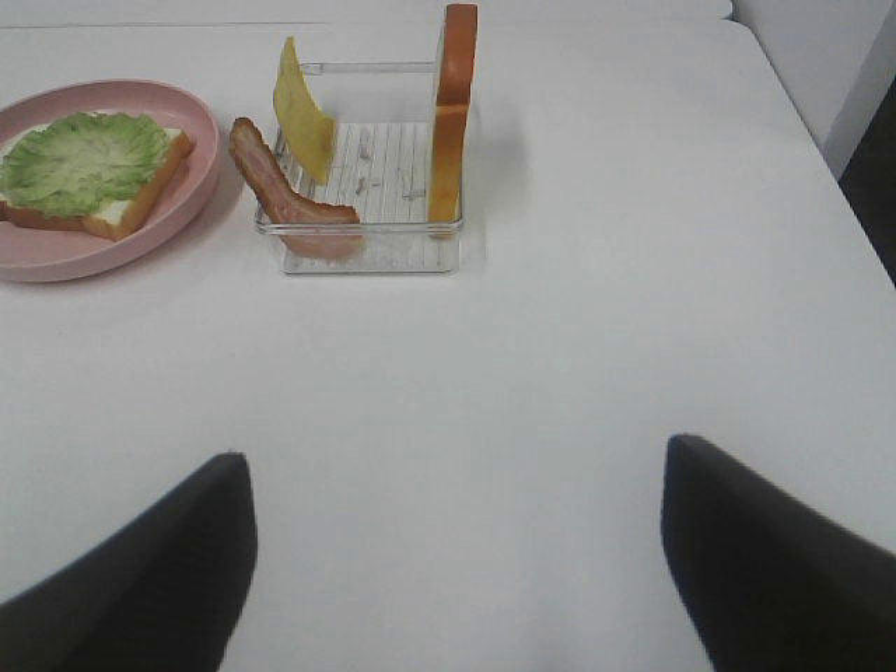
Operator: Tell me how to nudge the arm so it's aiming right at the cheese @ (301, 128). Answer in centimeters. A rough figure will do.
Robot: Left by 10 centimeters, then up by 1 centimeter.
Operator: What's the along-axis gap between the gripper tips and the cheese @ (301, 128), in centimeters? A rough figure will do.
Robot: 43 centimeters.
